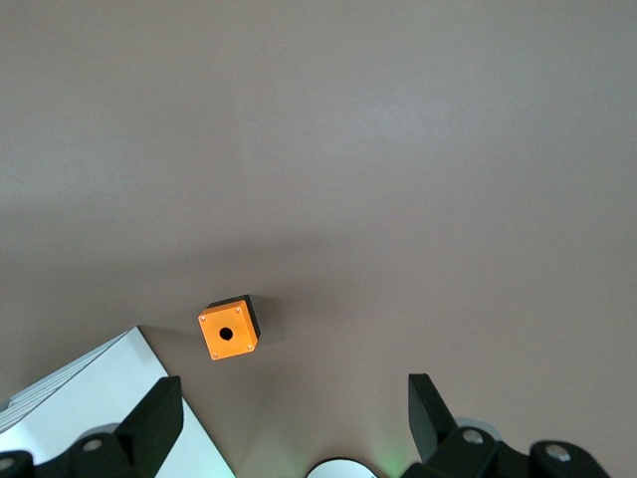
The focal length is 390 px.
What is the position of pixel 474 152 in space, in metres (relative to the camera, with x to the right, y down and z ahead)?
(0.243, -0.139, 0.608)

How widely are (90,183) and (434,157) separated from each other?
22.38 inches

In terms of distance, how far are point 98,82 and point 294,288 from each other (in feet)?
1.505

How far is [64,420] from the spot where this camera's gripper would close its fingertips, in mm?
439

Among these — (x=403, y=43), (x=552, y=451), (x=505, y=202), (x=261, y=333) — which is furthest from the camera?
(x=261, y=333)

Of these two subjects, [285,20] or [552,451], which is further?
[285,20]

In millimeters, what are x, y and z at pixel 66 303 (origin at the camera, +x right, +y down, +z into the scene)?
(-452, 111, 678)

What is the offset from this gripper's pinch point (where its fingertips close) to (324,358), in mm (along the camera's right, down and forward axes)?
(18, 150, 518)

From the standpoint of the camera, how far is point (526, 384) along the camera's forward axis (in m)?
0.676

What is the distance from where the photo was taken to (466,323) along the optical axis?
2.164ft

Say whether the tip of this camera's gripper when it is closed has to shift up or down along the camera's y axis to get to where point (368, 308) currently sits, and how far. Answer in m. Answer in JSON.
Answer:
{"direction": "down", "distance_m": 0.056}

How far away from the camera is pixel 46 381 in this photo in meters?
0.611

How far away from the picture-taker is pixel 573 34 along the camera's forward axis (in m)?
0.570

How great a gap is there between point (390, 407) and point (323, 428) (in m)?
0.129

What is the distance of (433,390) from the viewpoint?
0.131 metres

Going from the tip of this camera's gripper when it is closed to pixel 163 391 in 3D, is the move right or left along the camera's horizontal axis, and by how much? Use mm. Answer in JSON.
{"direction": "left", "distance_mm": 45}

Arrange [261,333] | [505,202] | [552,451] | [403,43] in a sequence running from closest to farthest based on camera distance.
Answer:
1. [552,451]
2. [403,43]
3. [505,202]
4. [261,333]

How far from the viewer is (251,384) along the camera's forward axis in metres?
0.696

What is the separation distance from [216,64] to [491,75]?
16.71 inches

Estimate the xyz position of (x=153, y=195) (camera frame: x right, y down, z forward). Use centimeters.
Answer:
(-27.8, -7.5, 63.9)

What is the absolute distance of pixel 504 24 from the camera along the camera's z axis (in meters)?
0.571

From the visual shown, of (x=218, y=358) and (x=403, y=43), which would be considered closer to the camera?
(x=403, y=43)

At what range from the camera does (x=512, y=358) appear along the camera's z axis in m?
0.668

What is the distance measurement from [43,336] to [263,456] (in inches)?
18.10

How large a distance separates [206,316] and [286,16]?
47.8 cm

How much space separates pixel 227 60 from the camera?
59.6cm
